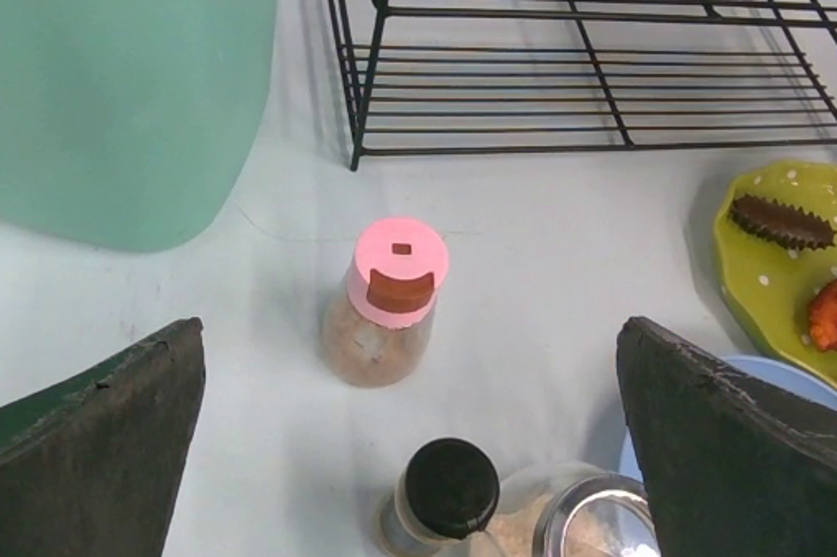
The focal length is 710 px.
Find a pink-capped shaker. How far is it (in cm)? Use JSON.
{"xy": [375, 331], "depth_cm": 36.6}
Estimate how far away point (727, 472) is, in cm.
9.7
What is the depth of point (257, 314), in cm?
42.9
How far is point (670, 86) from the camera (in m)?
0.600
